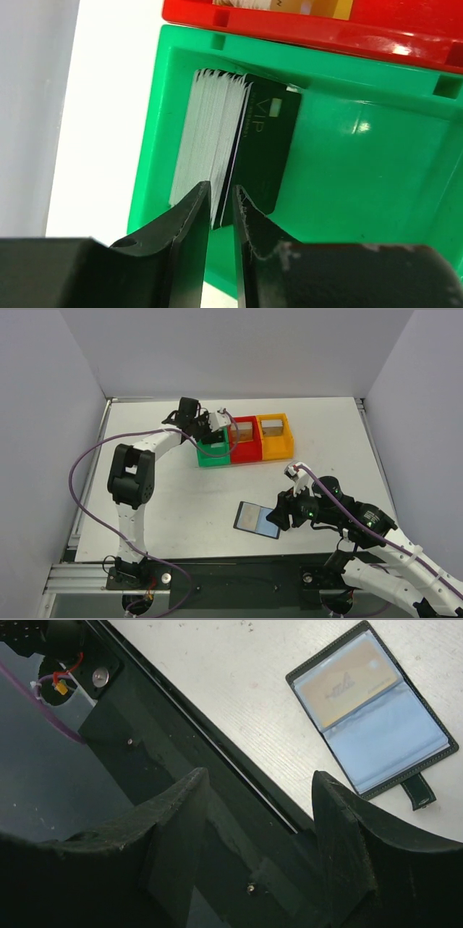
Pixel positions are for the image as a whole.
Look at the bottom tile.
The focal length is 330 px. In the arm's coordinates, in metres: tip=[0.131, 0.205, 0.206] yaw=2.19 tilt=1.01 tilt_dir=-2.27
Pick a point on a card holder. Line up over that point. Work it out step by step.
Card holder: at (373, 715)
Where the gripper would land: (336, 768)
Error right in the picture ≈ 0.038 m
Error up in the picture ≈ 0.054 m
Picture right, in the arm's axes = (cos(yaw), sin(yaw)) = (cos(2.19), sin(2.19)) = (-0.580, 0.814)
Picture up, in the arm's axes = (-sin(yaw), cos(yaw)) = (-0.814, -0.580)
Move = error right × picture right + error up × picture up = 0.038 × (-0.580, 0.814) + 0.054 × (-0.814, -0.580) = (-0.066, 0.000) m
Target = tip + move = (0.131, 0.205) + (-0.066, 0.000) = (0.065, 0.205) m
Length of the move = √((-0.066)² + 0.000²) = 0.066 m
Lined up already (within 0.02 m)? 0.066 ≥ 0.02, so no
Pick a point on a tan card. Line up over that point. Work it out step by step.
Tan card: at (347, 687)
Where the gripper would land: (336, 768)
Error right in the picture ≈ 0.013 m
Error up in the picture ≈ 0.083 m
Picture right, in the arm's axes = (cos(yaw), sin(yaw)) = (cos(2.19), sin(2.19)) = (-0.580, 0.814)
Picture up, in the arm's axes = (-sin(yaw), cos(yaw)) = (-0.814, -0.580)
Move = error right × picture right + error up × picture up = 0.013 × (-0.580, 0.814) + 0.083 × (-0.814, -0.580) = (-0.075, -0.038) m
Target = tip + move = (0.131, 0.205) + (-0.075, -0.038) = (0.056, 0.167) m
Length of the move = √((-0.075)² + (-0.038)²) = 0.084 m
Lined up already (within 0.02 m)? 0.084 ≥ 0.02, so no
